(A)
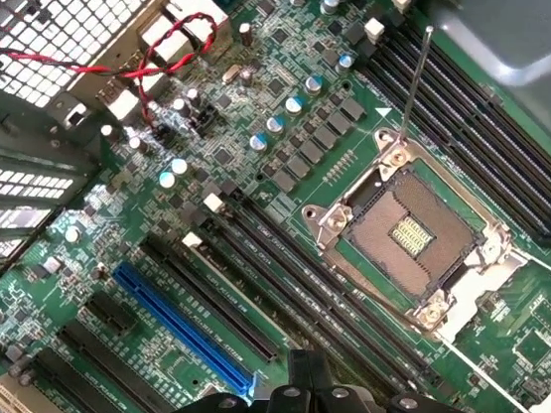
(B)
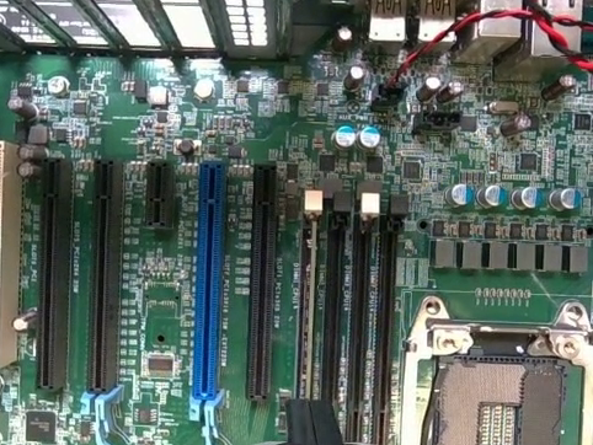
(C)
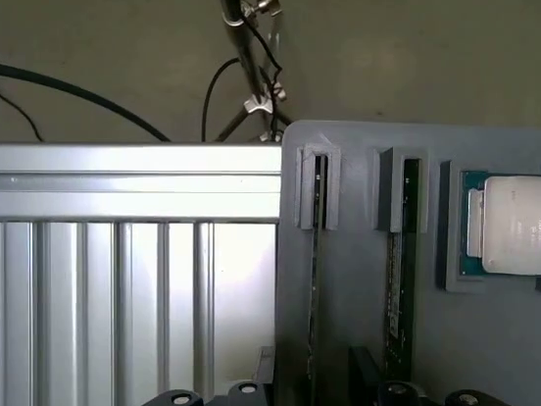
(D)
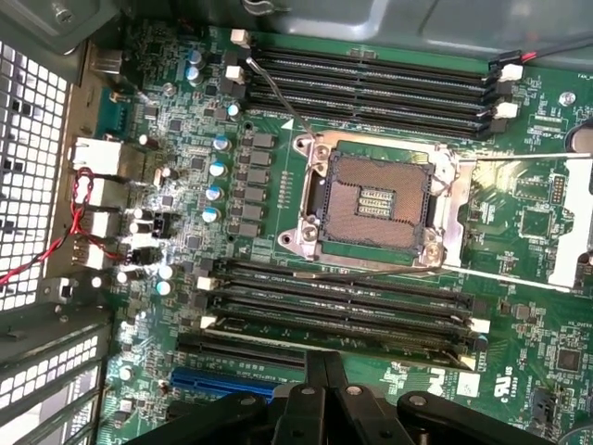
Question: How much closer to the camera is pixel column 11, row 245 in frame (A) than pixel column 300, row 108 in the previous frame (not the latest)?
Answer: 849 mm

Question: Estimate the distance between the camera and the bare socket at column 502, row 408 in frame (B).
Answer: 193 mm

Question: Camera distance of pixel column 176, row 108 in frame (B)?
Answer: 192 mm

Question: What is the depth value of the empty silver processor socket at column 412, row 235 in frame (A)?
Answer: 207 mm

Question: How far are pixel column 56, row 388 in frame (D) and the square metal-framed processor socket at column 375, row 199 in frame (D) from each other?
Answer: 190 mm

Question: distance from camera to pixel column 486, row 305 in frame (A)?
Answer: 208 mm

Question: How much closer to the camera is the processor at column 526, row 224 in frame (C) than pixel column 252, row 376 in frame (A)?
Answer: 42 mm

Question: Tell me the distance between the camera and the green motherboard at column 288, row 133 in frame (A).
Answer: 207 mm

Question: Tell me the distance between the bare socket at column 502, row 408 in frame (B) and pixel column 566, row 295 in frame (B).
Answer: 52 mm

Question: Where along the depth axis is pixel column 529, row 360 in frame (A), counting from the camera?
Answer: 208 mm

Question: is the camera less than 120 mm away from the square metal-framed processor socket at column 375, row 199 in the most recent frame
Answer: no

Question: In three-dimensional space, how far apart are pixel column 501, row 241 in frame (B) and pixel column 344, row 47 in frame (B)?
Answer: 97 mm

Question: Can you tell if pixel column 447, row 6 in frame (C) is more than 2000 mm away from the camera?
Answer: no

